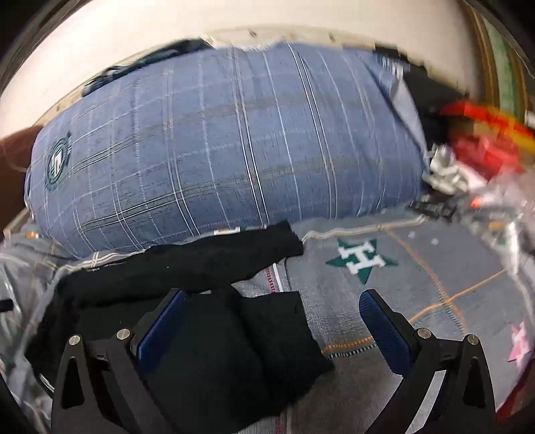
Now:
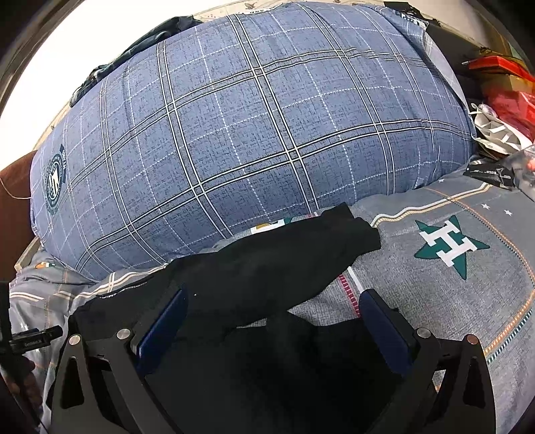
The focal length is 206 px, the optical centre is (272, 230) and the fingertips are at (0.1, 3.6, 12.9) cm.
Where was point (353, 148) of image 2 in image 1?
[302, 179]
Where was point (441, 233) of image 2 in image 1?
[357, 250]
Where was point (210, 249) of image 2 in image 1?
[181, 242]
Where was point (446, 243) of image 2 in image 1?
[357, 257]
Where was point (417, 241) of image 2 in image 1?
[333, 253]
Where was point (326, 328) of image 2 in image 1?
[249, 298]
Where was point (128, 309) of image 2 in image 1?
[111, 280]
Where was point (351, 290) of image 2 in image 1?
[271, 278]
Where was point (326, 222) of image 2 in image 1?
[269, 233]
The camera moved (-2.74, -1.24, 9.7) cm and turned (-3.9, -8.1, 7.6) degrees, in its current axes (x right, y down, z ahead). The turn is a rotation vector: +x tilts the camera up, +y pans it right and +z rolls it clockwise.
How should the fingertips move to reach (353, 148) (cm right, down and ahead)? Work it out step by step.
Match in image 1: (302, 179)
Lens distortion: too large to triangulate
Depth by eye ~ 29.3 cm
Right of the camera ~ 12.9 cm
Down from the camera ~ -13.1 cm
From the fingertips = (right, down, depth) - fingertips = (12.9, -13.1, 29.3) - (0.1, 3.6, 12.9) = (12.8, -16.7, 16.4) cm
If I closed now, would that point be between the fingertips? no
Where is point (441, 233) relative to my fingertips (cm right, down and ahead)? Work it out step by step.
Match in image 1: (357, 250)
Lens distortion: too large to triangulate
Depth by eye ~ 18.3 cm
Right of the camera ~ 20.0 cm
Down from the camera ~ 0.4 cm
From the fingertips = (right, down, depth) - fingertips = (20.0, 0.4, 18.3) - (0.1, 3.6, 12.9) = (19.9, -3.2, 5.4) cm
If I closed now, would that point be between the fingertips? no
